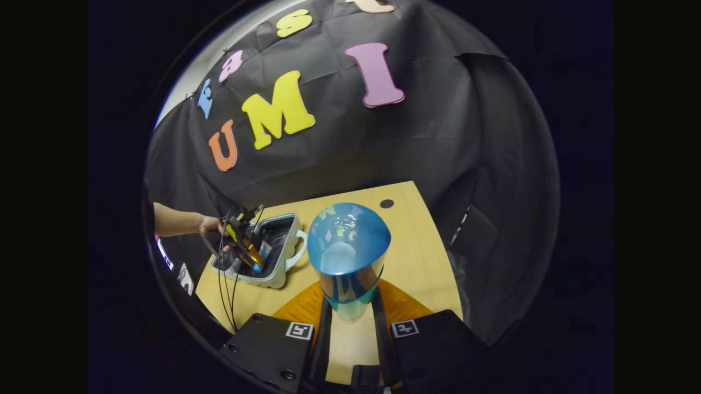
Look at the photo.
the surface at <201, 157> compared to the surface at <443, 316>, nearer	the surface at <443, 316>
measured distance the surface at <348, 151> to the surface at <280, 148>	0.331 m
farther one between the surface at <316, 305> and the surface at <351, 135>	the surface at <351, 135>
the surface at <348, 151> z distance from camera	0.760 m
